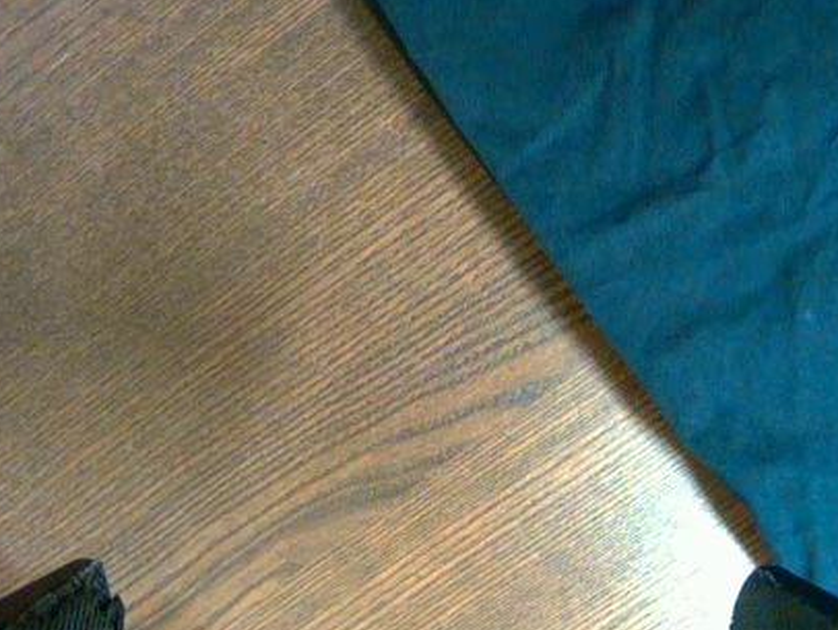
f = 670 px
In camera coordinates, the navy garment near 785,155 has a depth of 18.5 centimetres.
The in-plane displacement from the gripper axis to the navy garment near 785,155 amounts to 10.0 centimetres to the right and 4.4 centimetres up.
